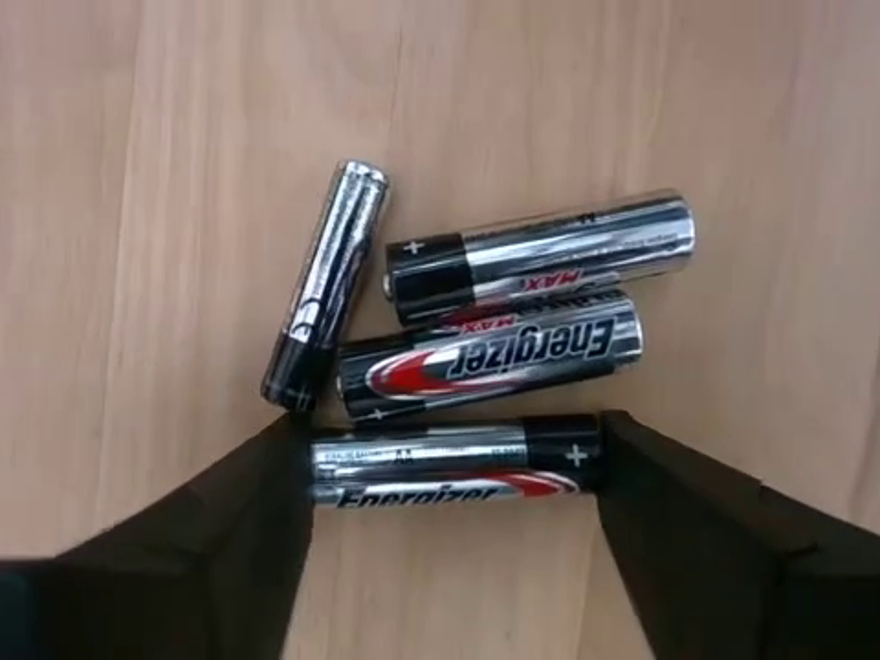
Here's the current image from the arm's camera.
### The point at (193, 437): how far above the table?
Its height is 0.0 centimetres.

